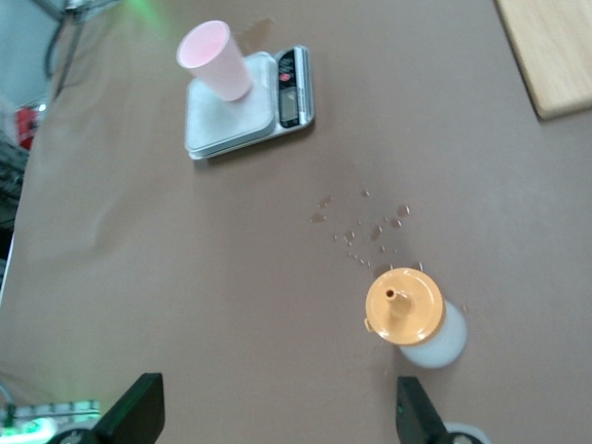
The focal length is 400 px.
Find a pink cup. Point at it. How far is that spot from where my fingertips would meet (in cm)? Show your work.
Where the fingertips would meet: at (283, 384), depth ≈ 16.4 cm
Pink cup: at (210, 52), depth ≈ 51.5 cm
Forward = object depth − fingertip depth = 51.5 − 16.4 = 35.1 cm
Right of the fingertips ≈ -11.9 cm
Down from the fingertips ≈ -30.2 cm
Total distance = √(forward² + right² + down²) = √(35.1² + (-11.9)² + (-30.2)²) = 47.8 cm
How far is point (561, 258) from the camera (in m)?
0.39
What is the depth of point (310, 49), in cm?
60.7
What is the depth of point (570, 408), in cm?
34.7
